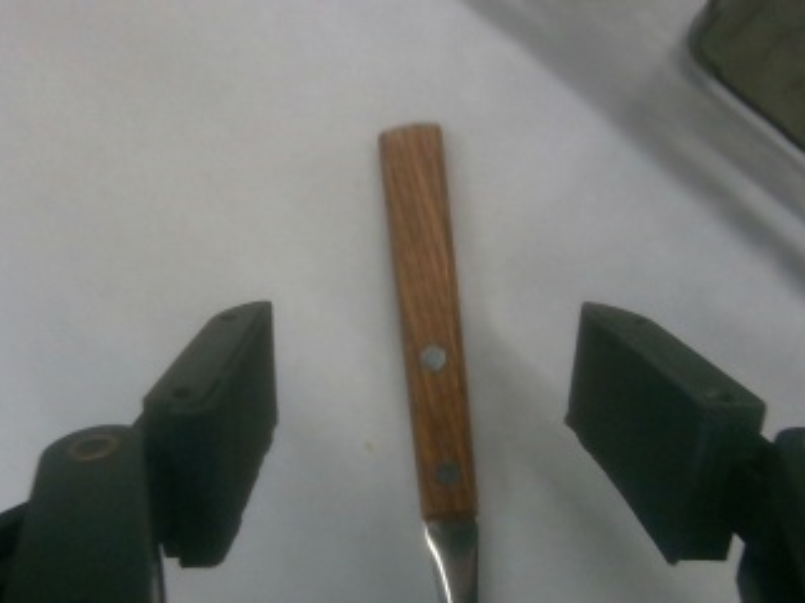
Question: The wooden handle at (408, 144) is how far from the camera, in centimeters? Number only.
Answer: 14.3

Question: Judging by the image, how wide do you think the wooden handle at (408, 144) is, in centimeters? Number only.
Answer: 1.3

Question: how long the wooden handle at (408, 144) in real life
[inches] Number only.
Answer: 3.8

